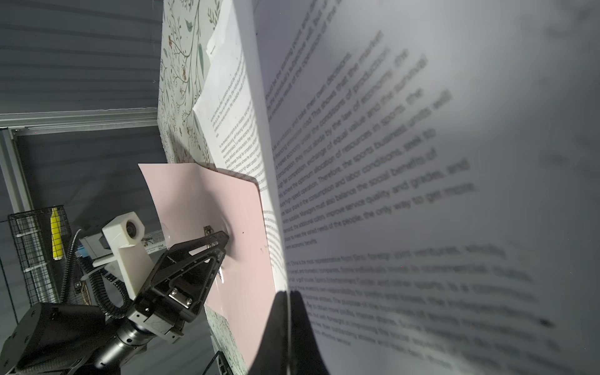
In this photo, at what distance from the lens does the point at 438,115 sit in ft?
0.201

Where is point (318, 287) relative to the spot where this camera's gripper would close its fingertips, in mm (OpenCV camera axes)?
(19, 11, 38)

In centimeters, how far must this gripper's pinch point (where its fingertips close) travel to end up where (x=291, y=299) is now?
1.0

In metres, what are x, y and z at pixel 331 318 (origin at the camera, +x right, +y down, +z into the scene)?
(0.025, 0.078, 0.128)

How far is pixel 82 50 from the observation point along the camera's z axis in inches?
16.44

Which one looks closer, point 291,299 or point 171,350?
point 291,299

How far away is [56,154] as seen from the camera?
0.631 metres

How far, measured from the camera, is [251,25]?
13.1 cm

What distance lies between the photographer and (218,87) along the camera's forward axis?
0.199 metres

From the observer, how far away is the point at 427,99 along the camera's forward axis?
63 mm

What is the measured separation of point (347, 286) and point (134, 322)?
274 mm

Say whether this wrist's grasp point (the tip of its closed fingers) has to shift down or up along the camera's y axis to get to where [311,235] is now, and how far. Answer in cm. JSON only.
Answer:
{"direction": "up", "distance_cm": 2.1}

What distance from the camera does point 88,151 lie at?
2.203 ft

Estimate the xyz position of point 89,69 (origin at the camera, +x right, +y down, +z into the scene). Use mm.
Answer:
(-455, -240, 478)

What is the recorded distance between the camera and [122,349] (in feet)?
0.845

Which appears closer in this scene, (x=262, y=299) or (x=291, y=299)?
(x=291, y=299)

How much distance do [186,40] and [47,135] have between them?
2.309ft

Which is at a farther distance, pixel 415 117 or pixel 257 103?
pixel 257 103

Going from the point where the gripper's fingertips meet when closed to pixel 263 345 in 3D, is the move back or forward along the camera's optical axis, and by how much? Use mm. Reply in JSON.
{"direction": "back", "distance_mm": 30}

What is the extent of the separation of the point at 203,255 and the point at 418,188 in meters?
0.246

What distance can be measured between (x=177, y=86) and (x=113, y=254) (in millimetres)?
251

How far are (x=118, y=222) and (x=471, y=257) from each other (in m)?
0.300

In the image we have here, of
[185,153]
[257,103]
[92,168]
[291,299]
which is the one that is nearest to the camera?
[291,299]

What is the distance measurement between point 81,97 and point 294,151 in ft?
2.477

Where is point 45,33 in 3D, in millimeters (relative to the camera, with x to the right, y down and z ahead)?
(-421, -242, 361)

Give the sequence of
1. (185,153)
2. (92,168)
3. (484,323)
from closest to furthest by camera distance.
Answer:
(484,323)
(185,153)
(92,168)

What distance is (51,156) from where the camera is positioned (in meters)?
0.625
